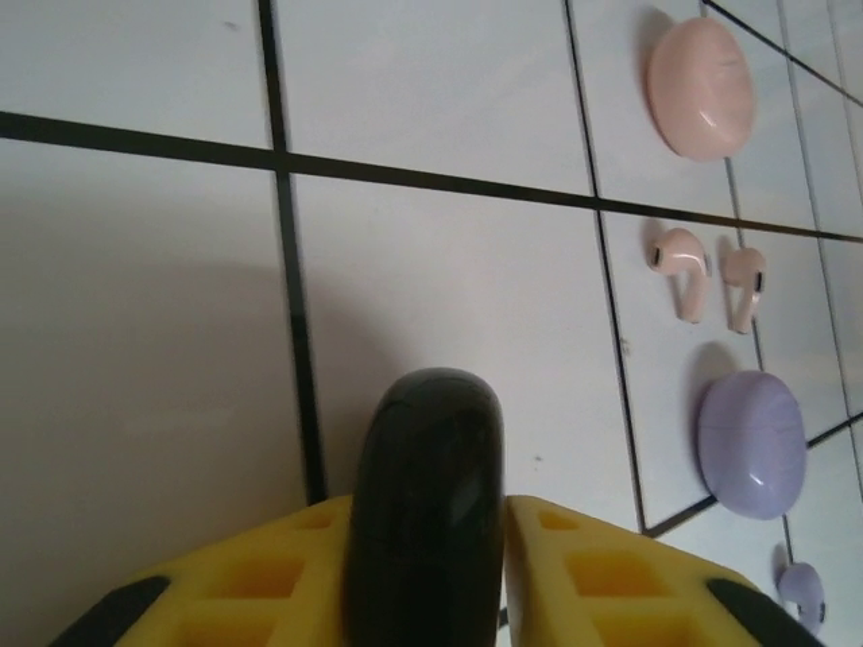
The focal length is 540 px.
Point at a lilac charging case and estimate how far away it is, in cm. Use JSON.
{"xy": [750, 421], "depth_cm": 16.7}
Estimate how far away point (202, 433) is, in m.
0.086
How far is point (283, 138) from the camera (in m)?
0.102
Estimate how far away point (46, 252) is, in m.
0.077
